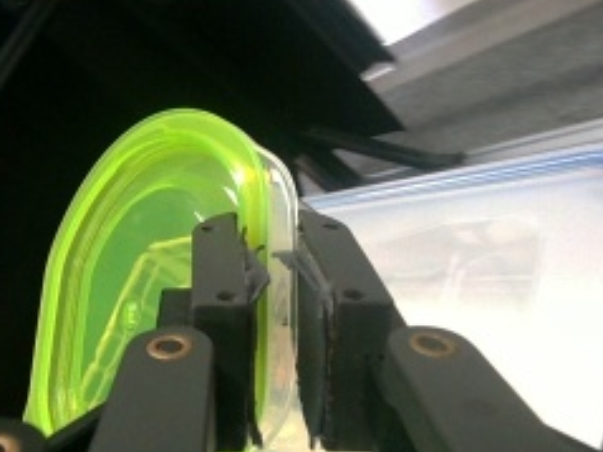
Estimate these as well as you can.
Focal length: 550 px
sensor-to-surface at (195, 1) distance	5.0 ft
depth at the surface at (218, 56)	5.1 ft
the surface at (465, 39) depth from viewpoint	5.6 ft
measured distance the surface at (218, 56) to the surface at (465, 39)	2.4 ft
spatial distance the surface at (195, 1) to the surface at (46, 79)	1.7 ft
viewer distance to the surface at (213, 71)	5.1 ft
